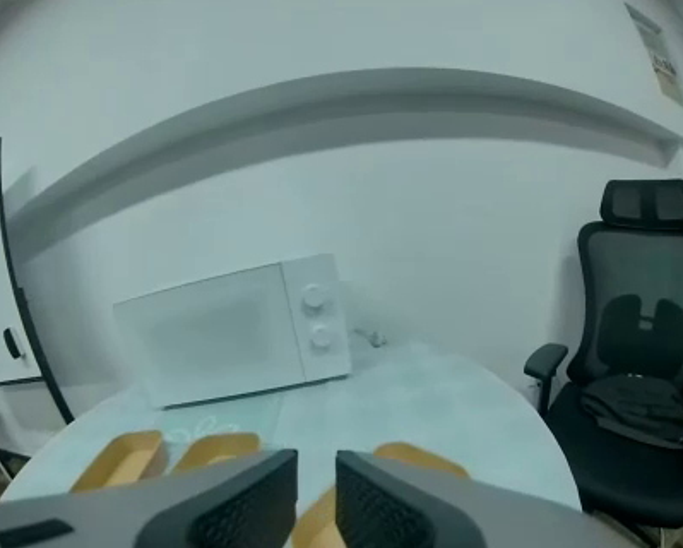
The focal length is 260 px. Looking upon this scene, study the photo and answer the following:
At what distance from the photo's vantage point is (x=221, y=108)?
66.5cm

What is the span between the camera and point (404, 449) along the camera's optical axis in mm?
241

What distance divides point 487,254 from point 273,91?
2.697 ft

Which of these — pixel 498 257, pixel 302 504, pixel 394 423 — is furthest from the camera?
pixel 498 257

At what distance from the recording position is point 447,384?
16.36 inches

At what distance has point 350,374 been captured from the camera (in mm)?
510

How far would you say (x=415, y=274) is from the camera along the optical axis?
2.759 ft

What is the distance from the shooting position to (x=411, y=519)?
0.049 meters

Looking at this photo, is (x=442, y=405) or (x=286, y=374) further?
(x=286, y=374)

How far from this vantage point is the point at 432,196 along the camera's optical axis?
82.3 cm

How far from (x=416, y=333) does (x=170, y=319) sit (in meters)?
0.739

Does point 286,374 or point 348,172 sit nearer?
point 286,374

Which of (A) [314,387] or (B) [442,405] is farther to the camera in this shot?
(A) [314,387]

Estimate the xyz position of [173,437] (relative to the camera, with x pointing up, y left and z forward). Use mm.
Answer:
(-281, 300, 341)

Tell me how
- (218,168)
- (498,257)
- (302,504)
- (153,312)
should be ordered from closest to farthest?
(302,504) → (153,312) → (218,168) → (498,257)

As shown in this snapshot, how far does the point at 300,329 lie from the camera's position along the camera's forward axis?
1.502 feet

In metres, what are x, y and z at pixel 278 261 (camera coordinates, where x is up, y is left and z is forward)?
(0.024, 0.109, 0.444)

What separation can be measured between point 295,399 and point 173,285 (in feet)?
1.030

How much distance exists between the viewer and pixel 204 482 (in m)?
0.054

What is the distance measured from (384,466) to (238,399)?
47.5 cm

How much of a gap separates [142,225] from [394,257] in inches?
34.58

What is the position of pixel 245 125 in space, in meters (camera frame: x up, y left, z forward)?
(0.490, 0.295, 0.776)

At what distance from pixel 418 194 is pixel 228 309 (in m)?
0.669
